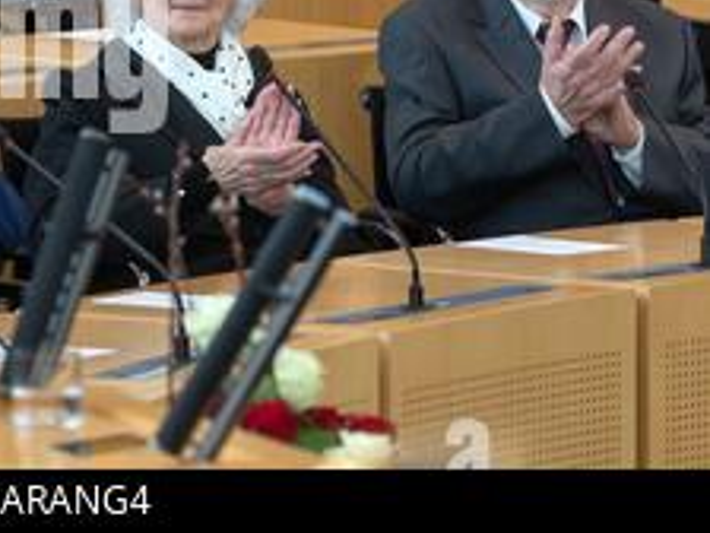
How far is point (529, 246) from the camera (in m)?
14.166
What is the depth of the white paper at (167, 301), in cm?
1324.1
